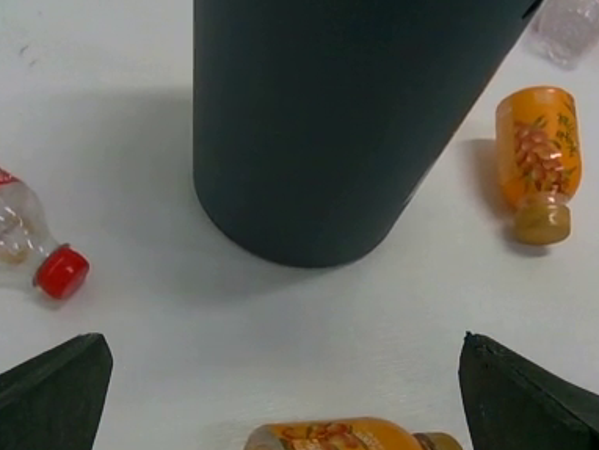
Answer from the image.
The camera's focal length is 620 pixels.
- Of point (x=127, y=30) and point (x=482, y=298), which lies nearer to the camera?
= point (x=482, y=298)
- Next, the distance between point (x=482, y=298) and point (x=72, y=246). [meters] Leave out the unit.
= 0.282
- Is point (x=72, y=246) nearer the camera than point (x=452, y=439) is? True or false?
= False.
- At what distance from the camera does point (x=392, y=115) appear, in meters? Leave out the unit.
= 0.305
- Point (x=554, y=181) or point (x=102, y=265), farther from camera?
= point (x=554, y=181)
